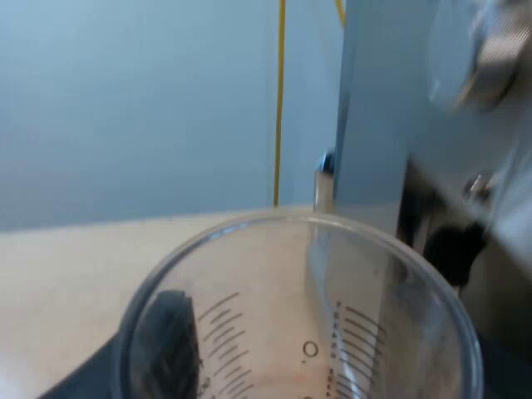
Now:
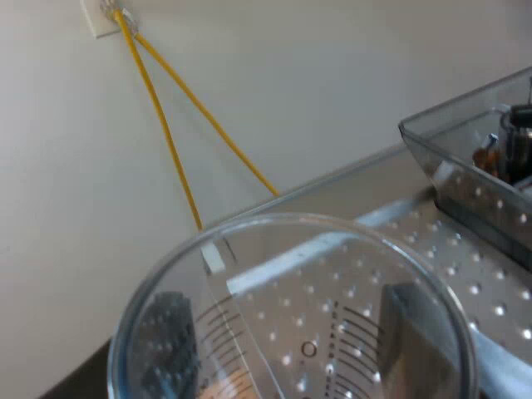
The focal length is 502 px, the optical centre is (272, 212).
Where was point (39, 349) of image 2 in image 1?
[85, 182]
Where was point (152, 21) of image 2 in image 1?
out of view
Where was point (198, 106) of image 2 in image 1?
out of view
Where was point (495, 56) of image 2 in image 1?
out of view
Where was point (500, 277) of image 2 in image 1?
out of view
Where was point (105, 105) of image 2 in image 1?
out of view
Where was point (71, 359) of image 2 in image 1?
[111, 205]
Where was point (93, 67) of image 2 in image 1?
out of view
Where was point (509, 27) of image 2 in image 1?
out of view
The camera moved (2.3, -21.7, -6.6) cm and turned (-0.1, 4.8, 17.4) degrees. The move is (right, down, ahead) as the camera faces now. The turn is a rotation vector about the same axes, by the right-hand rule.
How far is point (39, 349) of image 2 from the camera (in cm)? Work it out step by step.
Same point in image 1: (85, 182)
Lens distortion: small
Corrected for the turn = (85, 182) rotated by (0.1, -4.8, -17.4) degrees = (35, 246)
Parallax in y = 246 - 349 = -103 px
Pixels from centre = 246 - 212 = 34 px
Depth = (focal length × move down - pixels from centre × move ahead) / parallax = (502 × (-21.7) - 34 × (-6.6)) / (-103) = (-10893.4 - (-224.4)) / (-103) = -10669 / (-103) = 103.6 cm
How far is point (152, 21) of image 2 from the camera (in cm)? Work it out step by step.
Same point in image 1: out of view, so can't triangulate
Estimated depth ≈ 89.9 cm
